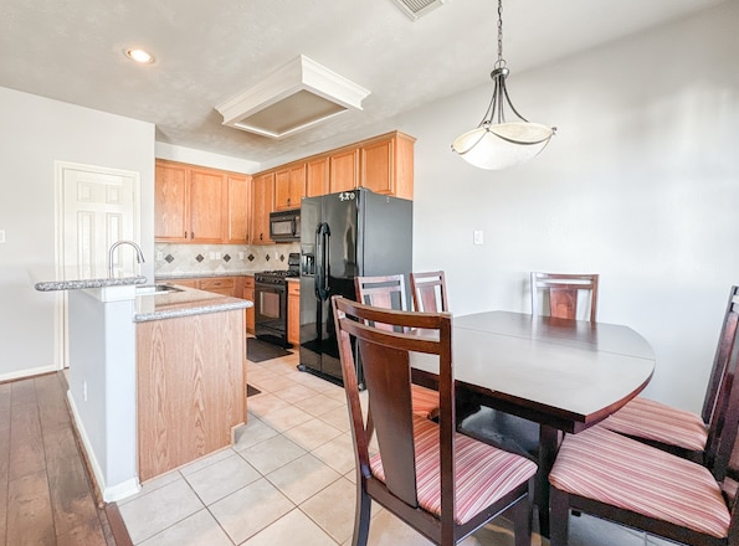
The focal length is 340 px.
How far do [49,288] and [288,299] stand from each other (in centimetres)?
278

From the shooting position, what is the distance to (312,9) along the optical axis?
2.05 metres

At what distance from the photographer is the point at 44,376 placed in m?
3.30

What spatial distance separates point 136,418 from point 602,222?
3096mm

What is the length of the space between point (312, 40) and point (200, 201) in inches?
125

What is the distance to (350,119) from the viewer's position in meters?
3.76

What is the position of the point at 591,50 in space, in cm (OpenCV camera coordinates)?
(162, -162, 243)

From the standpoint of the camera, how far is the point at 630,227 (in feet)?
7.55

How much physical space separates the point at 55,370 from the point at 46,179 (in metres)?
1.86

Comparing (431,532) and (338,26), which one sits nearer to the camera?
(431,532)

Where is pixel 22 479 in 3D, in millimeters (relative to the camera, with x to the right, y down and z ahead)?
(-1779, 1060, 1797)

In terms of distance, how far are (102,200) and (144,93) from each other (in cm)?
125

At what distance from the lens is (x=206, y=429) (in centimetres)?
198

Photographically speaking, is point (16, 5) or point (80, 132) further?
point (80, 132)

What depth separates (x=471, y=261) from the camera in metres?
3.11

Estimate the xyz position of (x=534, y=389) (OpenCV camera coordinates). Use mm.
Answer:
(502, 351, 1035)

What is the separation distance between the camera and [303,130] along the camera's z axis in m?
3.90

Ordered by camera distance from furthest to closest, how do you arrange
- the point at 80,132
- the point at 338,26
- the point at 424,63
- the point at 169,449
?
the point at 80,132 → the point at 424,63 → the point at 338,26 → the point at 169,449

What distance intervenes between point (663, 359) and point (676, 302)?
1.26 ft

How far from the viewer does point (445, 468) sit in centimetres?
90

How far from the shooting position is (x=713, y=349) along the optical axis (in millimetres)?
2062

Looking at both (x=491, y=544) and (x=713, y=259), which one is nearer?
(x=491, y=544)

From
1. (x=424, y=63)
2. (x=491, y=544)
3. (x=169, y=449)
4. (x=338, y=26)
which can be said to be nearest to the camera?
(x=491, y=544)
